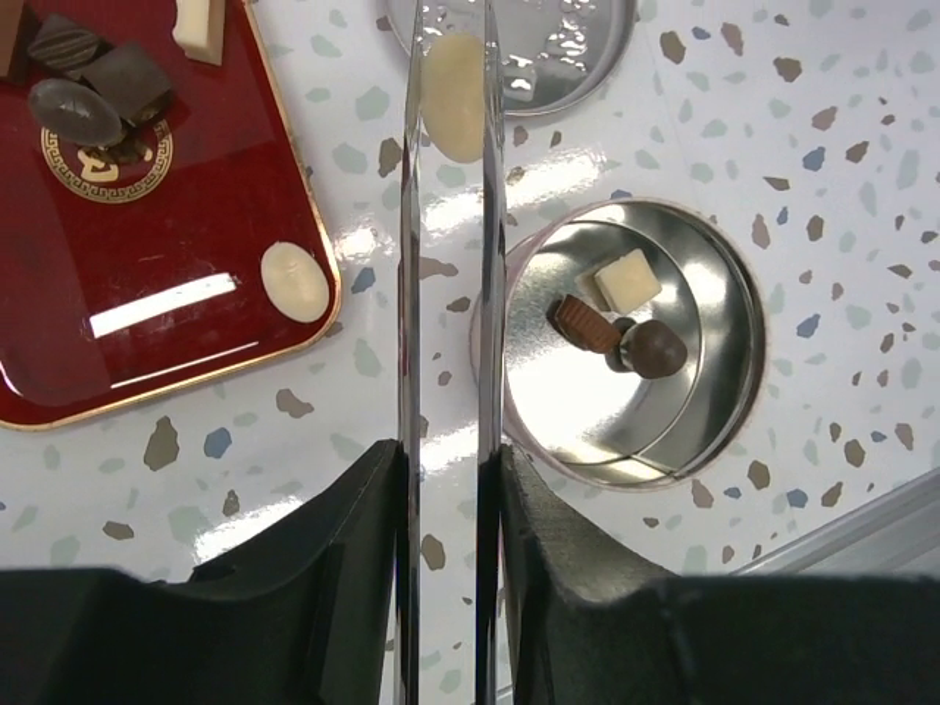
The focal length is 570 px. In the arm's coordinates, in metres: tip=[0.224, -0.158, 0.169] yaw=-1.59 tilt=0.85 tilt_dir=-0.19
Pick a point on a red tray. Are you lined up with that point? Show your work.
Red tray: at (135, 300)
Going straight down, the gripper lands at: (403, 400)
Gap right in the picture ≈ -0.128 m
Gap up in the picture ≈ 0.050 m
Picture right, in the arm's axes = (cos(yaw), sin(yaw)) = (cos(-1.59), sin(-1.59)) = (-0.019, -1.000)
Picture up, in the arm's axes = (-sin(yaw), cos(yaw)) = (1.000, -0.019)
Move = gap right × picture right + gap up × picture up = -0.128 × (-0.019, -1.000) + 0.050 × (1.000, -0.019) = (0.052, 0.127) m
Goal = tip + move = (0.224, -0.158) + (0.052, 0.127) = (0.276, -0.031) m
Length of the move = √(0.052² + 0.127²) = 0.137 m
Lined up (within 0.02 m)? 0.137 ≥ 0.02, so no
